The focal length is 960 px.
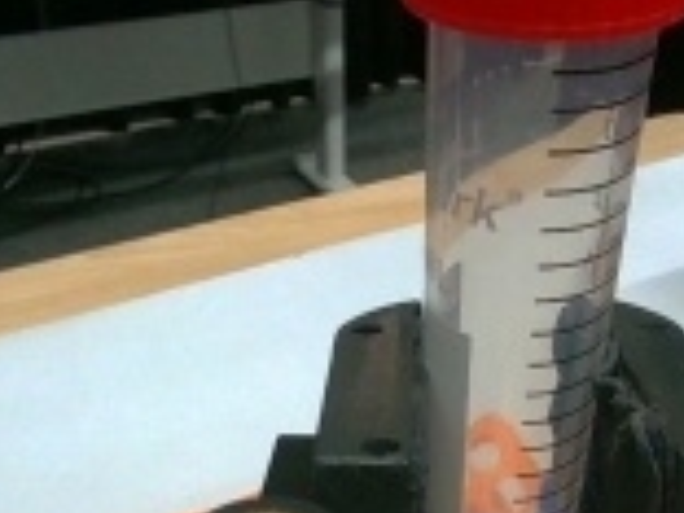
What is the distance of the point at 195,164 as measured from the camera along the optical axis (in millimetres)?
2158

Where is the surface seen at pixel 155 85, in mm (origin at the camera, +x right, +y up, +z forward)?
(-336, 308, 1814)

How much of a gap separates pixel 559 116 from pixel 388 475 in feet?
0.09

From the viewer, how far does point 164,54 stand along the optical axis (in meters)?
1.80

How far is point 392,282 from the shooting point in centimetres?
46.9

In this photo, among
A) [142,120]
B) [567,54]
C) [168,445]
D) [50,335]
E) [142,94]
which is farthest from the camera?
[142,120]

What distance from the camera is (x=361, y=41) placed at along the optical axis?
243.6 cm

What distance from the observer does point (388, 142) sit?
2.27 meters

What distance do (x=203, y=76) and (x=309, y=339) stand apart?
1498 mm

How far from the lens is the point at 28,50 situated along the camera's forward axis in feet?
5.52

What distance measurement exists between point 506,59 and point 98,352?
0.38 meters

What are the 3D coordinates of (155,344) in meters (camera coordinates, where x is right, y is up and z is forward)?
(-0.080, -0.039, 0.420)

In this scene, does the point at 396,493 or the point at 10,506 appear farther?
the point at 10,506

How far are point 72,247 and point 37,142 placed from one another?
1.529 feet

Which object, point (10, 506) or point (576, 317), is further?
point (10, 506)

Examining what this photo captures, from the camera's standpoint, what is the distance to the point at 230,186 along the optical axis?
2.06 meters

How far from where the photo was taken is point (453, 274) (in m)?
0.07

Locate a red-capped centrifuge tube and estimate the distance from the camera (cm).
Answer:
(532, 265), 6.6 cm
